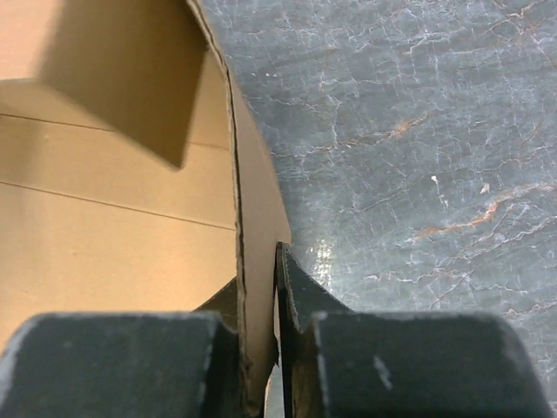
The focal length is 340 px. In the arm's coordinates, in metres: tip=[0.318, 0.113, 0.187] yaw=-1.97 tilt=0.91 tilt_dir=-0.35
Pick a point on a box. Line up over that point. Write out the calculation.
Box: at (140, 193)
Where the gripper would land: (285, 234)
Error right in the picture ≈ -0.124 m
Error up in the picture ≈ 0.038 m
Picture right, in the arm's axes = (cos(yaw), sin(yaw)) = (cos(-1.97), sin(-1.97)) = (-0.389, -0.921)
Picture up, in the arm's axes = (-sin(yaw), cos(yaw)) = (0.921, -0.389)
Move = error right · picture right + error up · picture up = -0.124 · (-0.389, -0.921) + 0.038 · (0.921, -0.389) = (0.083, 0.099) m
New position = tip + move = (0.318, 0.113) + (0.083, 0.099) = (0.401, 0.212) m
Distance to move = √(0.083² + 0.099²) = 0.129 m
Lined up before moving (within 0.02 m)? 0.129 ≥ 0.02, so no
